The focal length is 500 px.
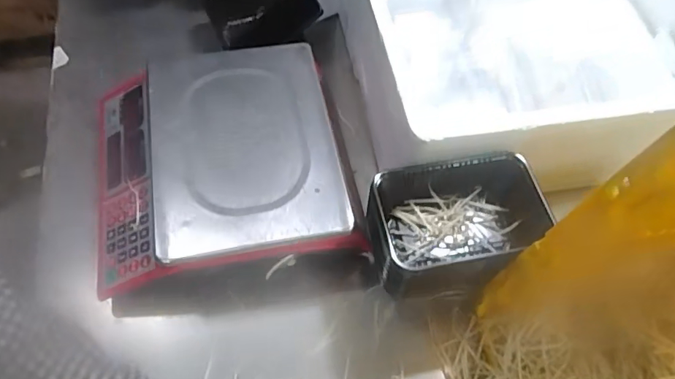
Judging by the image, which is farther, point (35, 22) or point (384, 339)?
point (35, 22)

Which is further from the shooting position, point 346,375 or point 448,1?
point 448,1

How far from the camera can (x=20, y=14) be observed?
170.3cm

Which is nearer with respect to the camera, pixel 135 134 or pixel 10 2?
pixel 135 134

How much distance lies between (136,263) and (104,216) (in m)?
0.10

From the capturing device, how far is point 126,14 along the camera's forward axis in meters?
0.88

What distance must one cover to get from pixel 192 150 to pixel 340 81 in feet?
1.21

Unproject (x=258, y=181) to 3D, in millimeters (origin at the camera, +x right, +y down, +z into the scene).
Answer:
(-92, -9, 578)

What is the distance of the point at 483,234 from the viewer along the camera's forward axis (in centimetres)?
58.2

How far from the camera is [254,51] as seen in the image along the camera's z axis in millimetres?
695

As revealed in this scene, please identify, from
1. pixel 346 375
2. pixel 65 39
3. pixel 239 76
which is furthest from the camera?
pixel 65 39

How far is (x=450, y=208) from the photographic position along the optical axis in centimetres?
59.4

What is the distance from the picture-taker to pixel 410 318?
0.63 meters

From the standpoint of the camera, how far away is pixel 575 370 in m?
0.52

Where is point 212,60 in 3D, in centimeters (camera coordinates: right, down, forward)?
(-17.3, -17.8, 68.4)

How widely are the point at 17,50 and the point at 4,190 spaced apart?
0.56 m

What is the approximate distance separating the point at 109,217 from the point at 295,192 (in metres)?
0.24

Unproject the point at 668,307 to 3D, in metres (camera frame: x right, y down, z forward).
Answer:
(0.319, 0.114, 0.483)

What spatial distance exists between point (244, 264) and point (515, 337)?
343 millimetres

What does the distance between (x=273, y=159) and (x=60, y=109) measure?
40.6cm

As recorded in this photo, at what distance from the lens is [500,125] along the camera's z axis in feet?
1.83

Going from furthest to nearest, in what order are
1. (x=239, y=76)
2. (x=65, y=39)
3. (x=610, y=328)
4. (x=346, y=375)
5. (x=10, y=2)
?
(x=10, y=2), (x=65, y=39), (x=239, y=76), (x=346, y=375), (x=610, y=328)

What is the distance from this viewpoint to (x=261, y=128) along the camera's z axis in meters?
0.61
